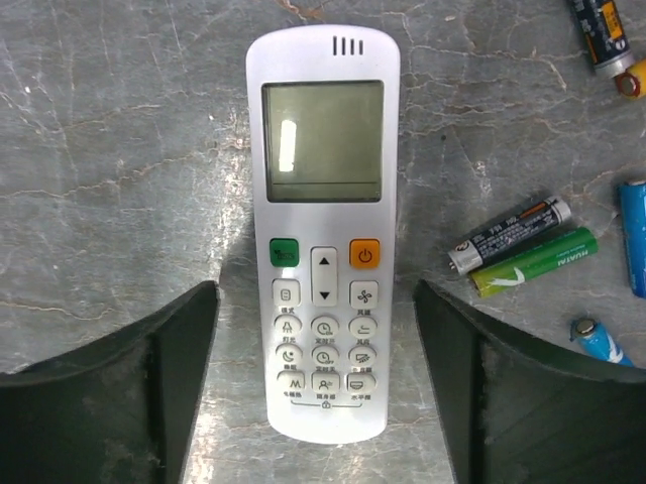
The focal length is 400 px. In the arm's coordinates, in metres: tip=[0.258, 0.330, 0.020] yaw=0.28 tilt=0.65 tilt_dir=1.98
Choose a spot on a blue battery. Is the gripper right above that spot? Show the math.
Blue battery: pixel (633, 191)
Where the gripper would land: (315, 290)
Error right in the image ≈ 0.107 m
Error up in the image ≈ 0.038 m
Image right, in the arm's axes = (cos(yaw), sin(yaw)) = (cos(0.28), sin(0.28)) = (0.961, 0.276)
Image up, in the arm's axes = (-sin(yaw), cos(yaw)) = (-0.276, 0.961)
Move = error right × image right + error up × image up = 0.107 × (0.961, 0.276) + 0.038 × (-0.276, 0.961) = (0.092, 0.066) m
New position = tip + move = (0.258, 0.330) + (0.092, 0.066) = (0.350, 0.396) m
Length of the move = √(0.092² + 0.066²) = 0.113 m
Lined up (within 0.02 m)? 0.113 ≥ 0.02, so no
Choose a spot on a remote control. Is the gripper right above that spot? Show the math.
Remote control: pixel (321, 81)
Where the gripper would land: (315, 290)
Error right in the image ≈ 0.004 m
Error up in the image ≈ 0.072 m
Image right, in the arm's axes = (cos(yaw), sin(yaw)) = (cos(0.28), sin(0.28)) = (0.961, 0.276)
Image up, in the arm's axes = (-sin(yaw), cos(yaw)) = (-0.276, 0.961)
Move = error right × image right + error up × image up = 0.004 × (0.961, 0.276) + 0.072 × (-0.276, 0.961) = (-0.016, 0.070) m
New position = tip + move = (0.258, 0.330) + (-0.016, 0.070) = (0.242, 0.400) m
Length of the move = √((-0.016)² + 0.070²) = 0.072 m
Lined up (within 0.02 m)? 0.072 ≥ 0.02, so no
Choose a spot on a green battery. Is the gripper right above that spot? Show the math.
Green battery: pixel (577, 244)
Where the gripper would land: (315, 290)
Error right in the image ≈ 0.090 m
Error up in the image ≈ 0.020 m
Image right, in the arm's axes = (cos(yaw), sin(yaw)) = (cos(0.28), sin(0.28)) = (0.961, 0.276)
Image up, in the arm's axes = (-sin(yaw), cos(yaw)) = (-0.276, 0.961)
Move = error right × image right + error up × image up = 0.090 × (0.961, 0.276) + 0.020 × (-0.276, 0.961) = (0.081, 0.044) m
New position = tip + move = (0.258, 0.330) + (0.081, 0.044) = (0.339, 0.374) m
Length of the move = √(0.081² + 0.044²) = 0.092 m
Lined up (within 0.02 m)? 0.092 ≥ 0.02, so no
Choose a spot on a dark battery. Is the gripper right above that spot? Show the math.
Dark battery: pixel (607, 30)
Where the gripper would land: (315, 290)
Error right in the image ≈ 0.088 m
Error up in the image ≈ 0.086 m
Image right, in the arm's axes = (cos(yaw), sin(yaw)) = (cos(0.28), sin(0.28)) = (0.961, 0.276)
Image up, in the arm's axes = (-sin(yaw), cos(yaw)) = (-0.276, 0.961)
Move = error right × image right + error up × image up = 0.088 × (0.961, 0.276) + 0.086 × (-0.276, 0.961) = (0.061, 0.107) m
New position = tip + move = (0.258, 0.330) + (0.061, 0.107) = (0.319, 0.437) m
Length of the move = √(0.061² + 0.107²) = 0.123 m
Lined up (within 0.02 m)? 0.123 ≥ 0.02, so no
